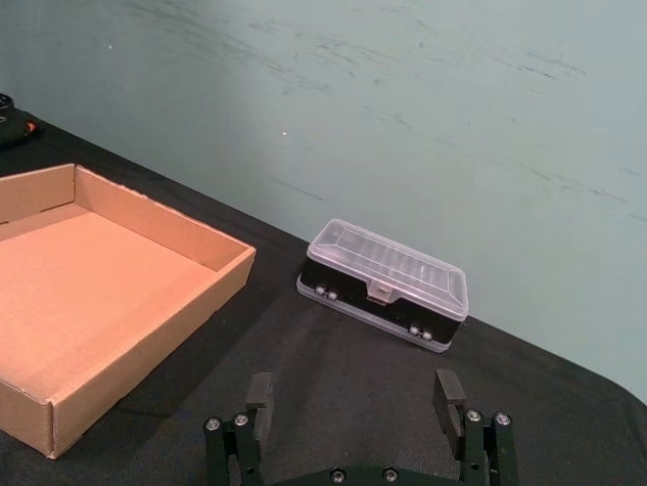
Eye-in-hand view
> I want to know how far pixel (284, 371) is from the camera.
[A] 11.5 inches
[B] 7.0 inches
[A] 11.5 inches
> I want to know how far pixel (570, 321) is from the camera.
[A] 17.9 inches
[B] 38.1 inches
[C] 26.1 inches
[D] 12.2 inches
[C] 26.1 inches
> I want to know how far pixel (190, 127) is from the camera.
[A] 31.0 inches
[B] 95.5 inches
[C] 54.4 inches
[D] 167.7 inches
[A] 31.0 inches
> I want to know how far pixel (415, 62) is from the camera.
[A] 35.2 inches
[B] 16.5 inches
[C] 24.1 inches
[C] 24.1 inches
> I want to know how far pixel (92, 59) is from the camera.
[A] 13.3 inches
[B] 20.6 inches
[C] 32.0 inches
[C] 32.0 inches
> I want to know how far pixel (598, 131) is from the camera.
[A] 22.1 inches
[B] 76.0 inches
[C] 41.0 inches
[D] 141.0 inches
[A] 22.1 inches
